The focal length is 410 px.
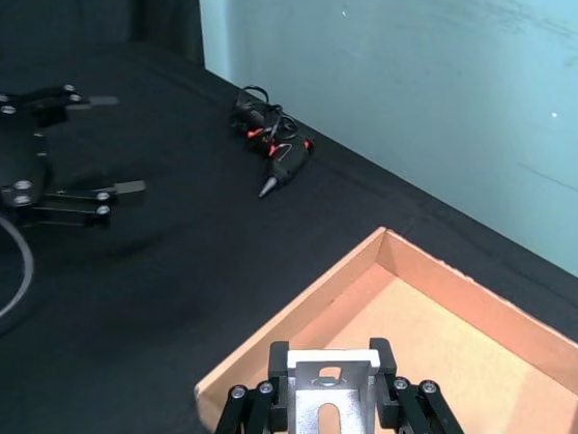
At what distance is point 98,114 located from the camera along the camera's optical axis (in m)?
0.295

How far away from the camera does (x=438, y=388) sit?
5.35 inches

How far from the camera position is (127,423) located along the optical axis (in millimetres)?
246

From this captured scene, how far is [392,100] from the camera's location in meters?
0.751

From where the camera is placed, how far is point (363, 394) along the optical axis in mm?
149

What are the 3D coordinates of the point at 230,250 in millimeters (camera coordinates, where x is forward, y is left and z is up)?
(362, 51, -29)

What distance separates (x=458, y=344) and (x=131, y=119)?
43.7 centimetres

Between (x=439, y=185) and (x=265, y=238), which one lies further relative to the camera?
(x=439, y=185)

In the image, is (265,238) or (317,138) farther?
(317,138)

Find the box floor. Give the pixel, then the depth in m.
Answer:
(425, 312), 0.332 m

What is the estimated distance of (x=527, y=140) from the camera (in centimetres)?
61.0

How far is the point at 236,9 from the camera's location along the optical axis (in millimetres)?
930

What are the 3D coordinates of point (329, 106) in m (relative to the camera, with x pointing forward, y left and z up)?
(0.860, -0.087, 0.234)

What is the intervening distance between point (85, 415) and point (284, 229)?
0.215m

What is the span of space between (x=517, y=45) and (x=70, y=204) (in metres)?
0.606

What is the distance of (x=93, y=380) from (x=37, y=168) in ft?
0.451

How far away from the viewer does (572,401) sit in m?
0.286

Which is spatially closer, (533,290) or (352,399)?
(352,399)
